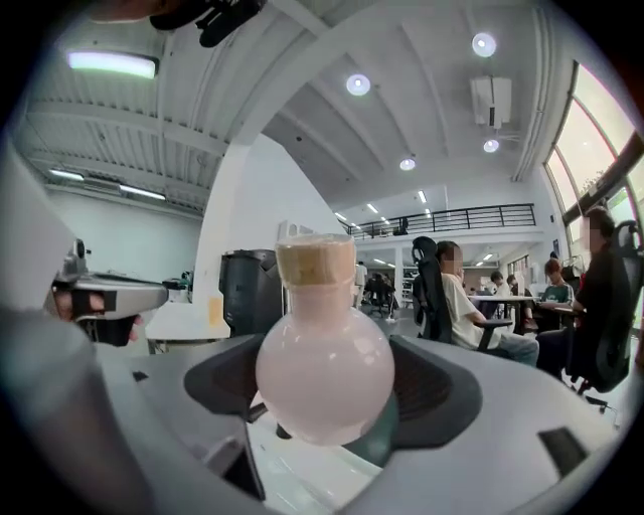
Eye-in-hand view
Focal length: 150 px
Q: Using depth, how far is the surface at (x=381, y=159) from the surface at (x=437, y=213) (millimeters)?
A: ~3186 millimeters
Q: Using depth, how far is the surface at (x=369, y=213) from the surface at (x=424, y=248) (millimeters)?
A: ~7612 millimeters
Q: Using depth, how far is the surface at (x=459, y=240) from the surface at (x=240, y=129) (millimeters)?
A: ~6218 millimeters
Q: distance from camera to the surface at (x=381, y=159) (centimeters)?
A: That's 548.9 centimeters.
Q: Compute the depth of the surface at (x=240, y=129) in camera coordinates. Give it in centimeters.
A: About 121.6 centimeters from the camera.
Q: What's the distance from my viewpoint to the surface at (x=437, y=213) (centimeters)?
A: 487.2 centimeters from the camera.
